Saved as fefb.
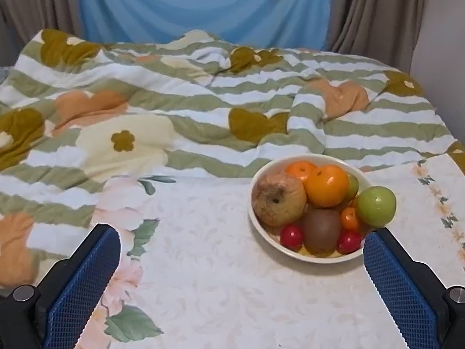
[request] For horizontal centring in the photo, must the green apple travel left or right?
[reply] left
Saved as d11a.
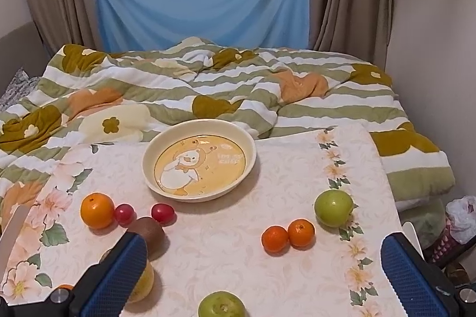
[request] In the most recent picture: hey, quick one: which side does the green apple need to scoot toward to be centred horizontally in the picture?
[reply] left
